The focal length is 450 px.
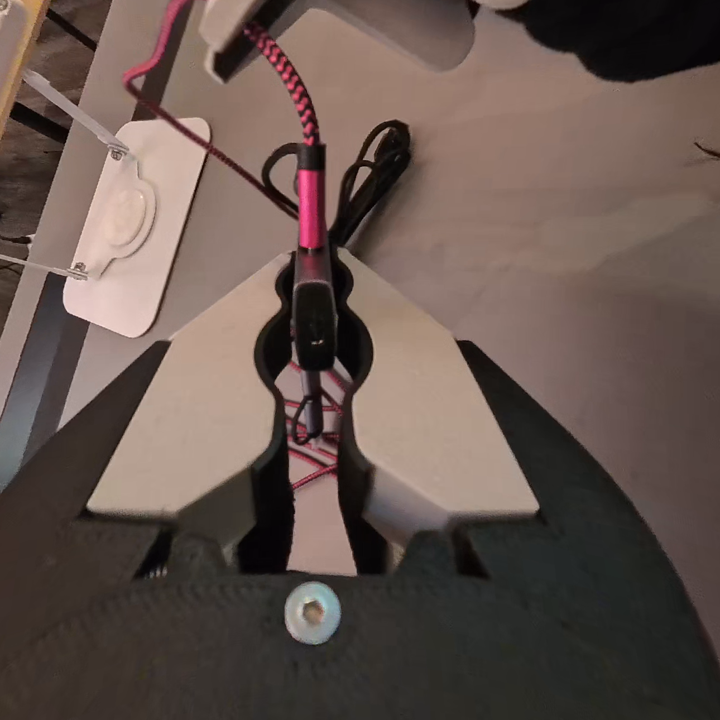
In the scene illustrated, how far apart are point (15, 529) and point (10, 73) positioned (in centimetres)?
37.1

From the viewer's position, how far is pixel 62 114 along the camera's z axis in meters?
1.909

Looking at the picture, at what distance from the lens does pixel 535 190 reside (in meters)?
0.265

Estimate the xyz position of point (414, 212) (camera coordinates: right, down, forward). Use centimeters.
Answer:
(3.6, -10.2, 29.8)

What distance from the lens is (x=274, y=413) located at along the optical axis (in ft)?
0.258

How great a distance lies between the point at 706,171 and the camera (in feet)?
0.758

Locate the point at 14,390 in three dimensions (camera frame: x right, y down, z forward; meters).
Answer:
(-0.409, 0.033, 0.500)

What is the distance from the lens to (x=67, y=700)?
45 millimetres

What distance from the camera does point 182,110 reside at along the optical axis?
1.382 feet

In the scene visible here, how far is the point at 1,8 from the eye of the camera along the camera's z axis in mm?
255

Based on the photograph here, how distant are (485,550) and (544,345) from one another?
0.213 metres

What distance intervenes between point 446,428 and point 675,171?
0.241 m

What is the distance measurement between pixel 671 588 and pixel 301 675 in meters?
0.046

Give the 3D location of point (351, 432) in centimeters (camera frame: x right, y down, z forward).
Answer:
(-0.2, 1.1, 7.7)

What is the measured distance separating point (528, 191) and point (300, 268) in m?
0.218

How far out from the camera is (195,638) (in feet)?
0.164

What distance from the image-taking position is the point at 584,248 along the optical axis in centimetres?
25.3

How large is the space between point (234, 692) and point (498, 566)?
34 mm
